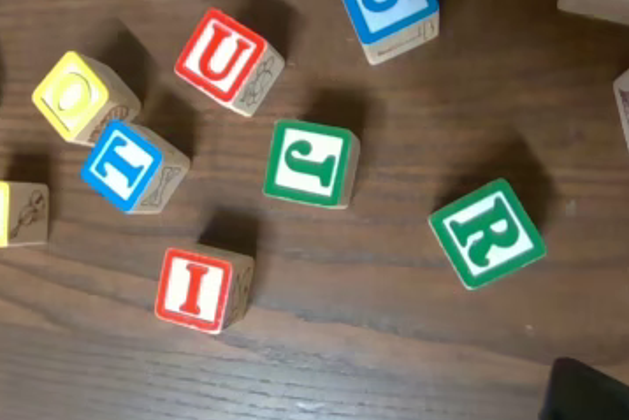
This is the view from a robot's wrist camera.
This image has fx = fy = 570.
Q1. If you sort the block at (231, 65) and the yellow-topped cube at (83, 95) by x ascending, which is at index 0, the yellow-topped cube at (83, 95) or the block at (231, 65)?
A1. The yellow-topped cube.

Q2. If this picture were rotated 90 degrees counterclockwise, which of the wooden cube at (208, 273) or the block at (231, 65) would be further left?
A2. The block.

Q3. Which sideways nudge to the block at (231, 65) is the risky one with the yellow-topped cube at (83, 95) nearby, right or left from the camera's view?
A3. Left.

